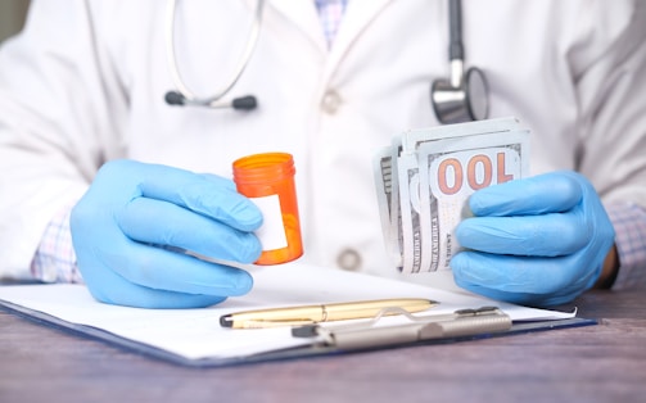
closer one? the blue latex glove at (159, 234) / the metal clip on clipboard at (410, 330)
Going with the metal clip on clipboard.
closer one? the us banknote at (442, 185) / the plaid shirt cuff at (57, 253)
Going with the us banknote.
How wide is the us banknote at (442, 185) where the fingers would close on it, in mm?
Maybe 62 mm.
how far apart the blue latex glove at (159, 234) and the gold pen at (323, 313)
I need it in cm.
12.6 cm
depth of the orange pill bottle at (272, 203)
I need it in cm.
That's 82.0 cm.
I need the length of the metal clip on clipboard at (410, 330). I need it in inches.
I'd put the metal clip on clipboard at (410, 330) at 4.5 in.
